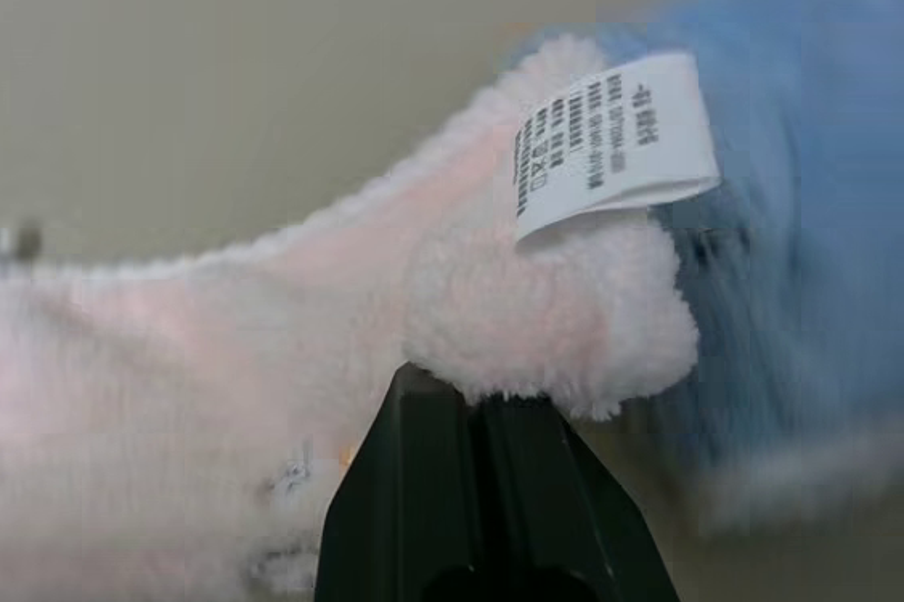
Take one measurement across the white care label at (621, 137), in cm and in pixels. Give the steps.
Physical span ≈ 2.6 cm
Opposite edges: (514, 165), (707, 116)
Span in the image = √((707 − 514)² + (165 − 116)²) = 199 px
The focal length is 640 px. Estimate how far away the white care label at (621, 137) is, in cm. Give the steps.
Distance = focal length × physical span ÷ span in the image = 640 × 2.6 ÷ 199 = 8.4 cm
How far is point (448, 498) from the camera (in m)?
0.063
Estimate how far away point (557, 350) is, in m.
0.076
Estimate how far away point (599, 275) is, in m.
0.081
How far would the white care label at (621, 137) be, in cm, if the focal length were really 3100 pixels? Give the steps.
Distance = focal length × physical span ÷ span in the image = 3100 × 2.6 ÷ 199 = 40.5 cm
